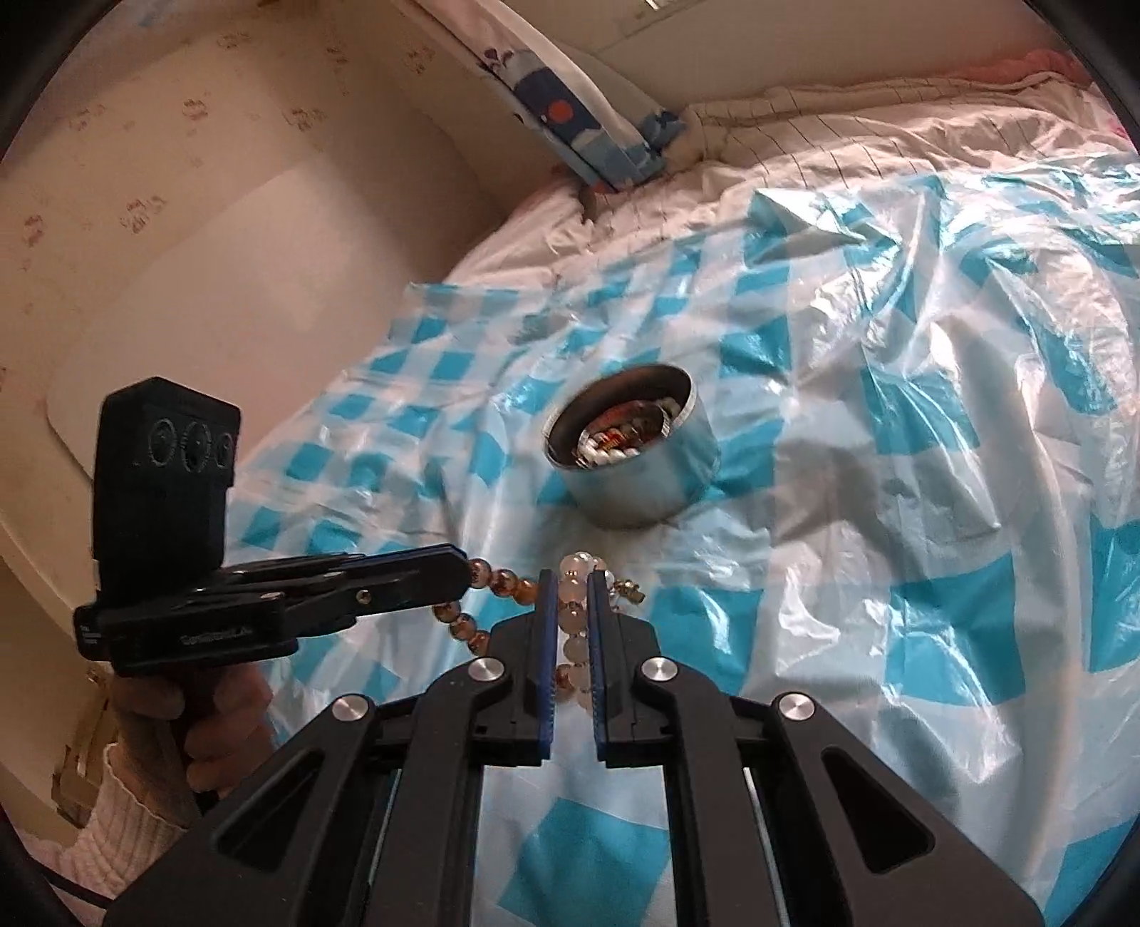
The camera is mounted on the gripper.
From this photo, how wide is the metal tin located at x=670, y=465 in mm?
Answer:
About 86 mm.
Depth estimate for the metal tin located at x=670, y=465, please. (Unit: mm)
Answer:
Estimated at 223 mm.
